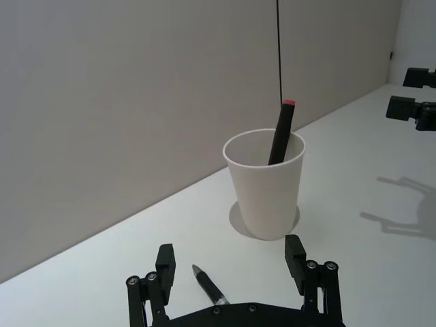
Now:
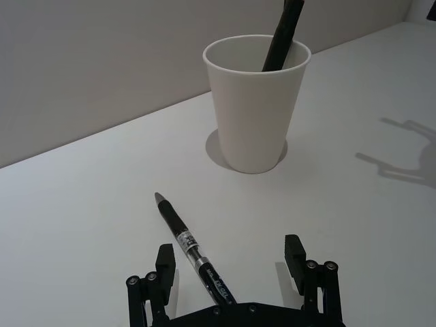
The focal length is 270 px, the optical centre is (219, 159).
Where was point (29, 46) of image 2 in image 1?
[90, 155]
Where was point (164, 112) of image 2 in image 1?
[191, 189]
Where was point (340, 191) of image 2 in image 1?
[349, 250]
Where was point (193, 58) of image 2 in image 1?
[212, 142]
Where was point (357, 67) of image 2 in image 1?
[354, 130]
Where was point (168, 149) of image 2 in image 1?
[198, 223]
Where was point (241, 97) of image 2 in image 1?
[255, 183]
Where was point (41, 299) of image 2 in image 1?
out of view
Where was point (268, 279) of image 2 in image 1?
out of view
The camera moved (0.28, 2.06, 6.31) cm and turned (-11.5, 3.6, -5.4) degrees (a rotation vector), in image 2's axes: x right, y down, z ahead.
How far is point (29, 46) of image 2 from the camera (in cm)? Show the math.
In image 1: (90, 155)
Lens distortion: small
Without the rotation = (90, 155) rotated by (11.5, -3.6, 5.4) degrees = (68, 85)
Parallax in x = 68 - 29 = 39 px
Pixels from centre = 68 - 219 = -151 px
Depth = (focal length × move right - pixels from centre × move ahead) / parallax = (270 × 0.28 - (-151) × 6.31) / 39 = (75.6 - (-952.81)) / 39 = 1028.41 / 39 = 26.4 cm
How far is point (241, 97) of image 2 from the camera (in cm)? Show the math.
In image 1: (255, 183)
Lens distortion: small
Without the rotation = (255, 183) rotated by (11.5, -3.6, 5.4) degrees = (238, 131)
Parallax in y = 131 - 97 = 34 px
Pixels from centre = 131 - 159 = -28 px
Depth = (focal length × move down - pixels from centre × move ahead) / parallax = (270 × 2.06 - (-28) × 6.31) / 34 = (556.2 - (-176.68)) / 34 = 732.88 / 34 = 21.6 cm
